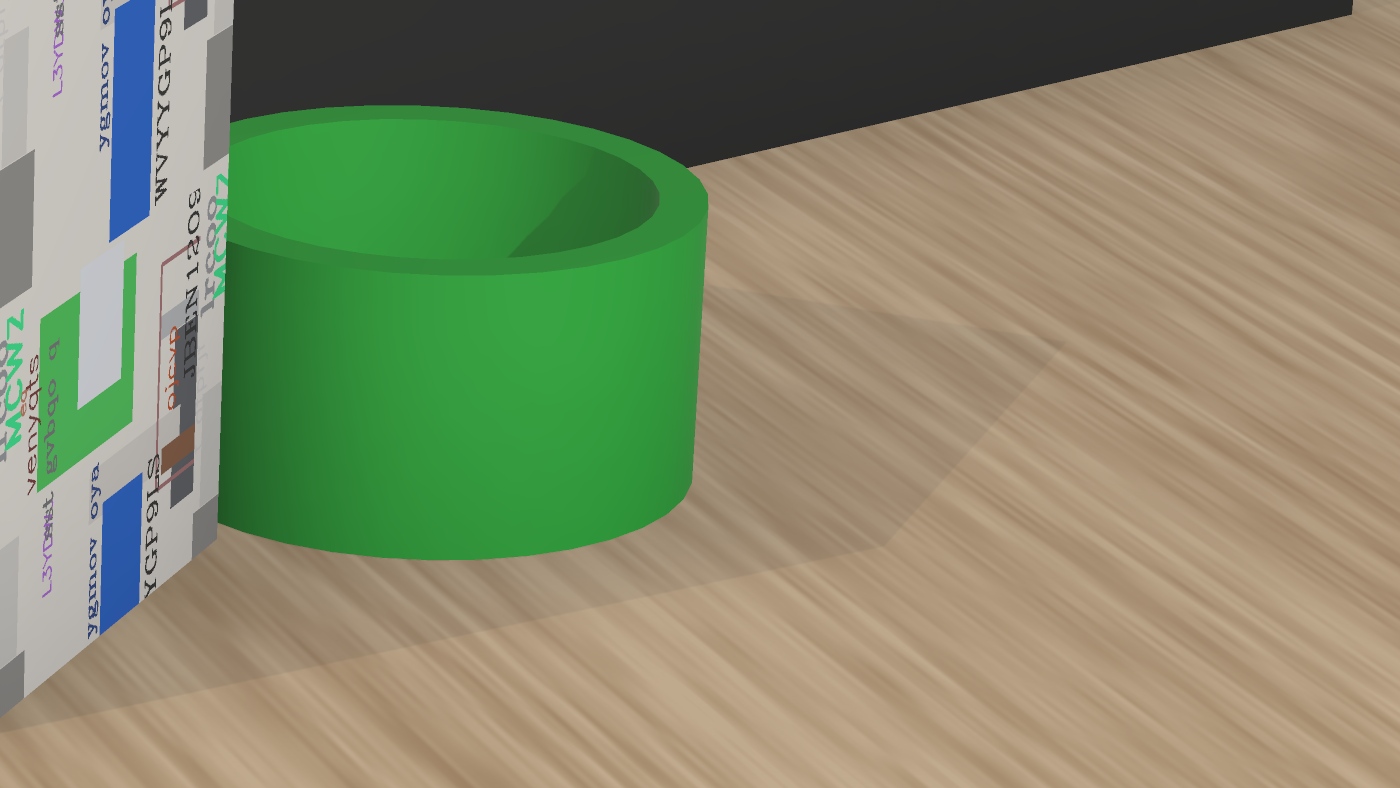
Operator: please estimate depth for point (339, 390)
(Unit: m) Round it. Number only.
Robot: 0.95
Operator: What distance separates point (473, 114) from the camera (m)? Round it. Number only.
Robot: 1.02
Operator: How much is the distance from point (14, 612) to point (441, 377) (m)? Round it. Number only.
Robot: 0.09
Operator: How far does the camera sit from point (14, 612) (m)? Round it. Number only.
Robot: 0.88
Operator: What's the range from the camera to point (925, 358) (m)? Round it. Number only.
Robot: 1.06
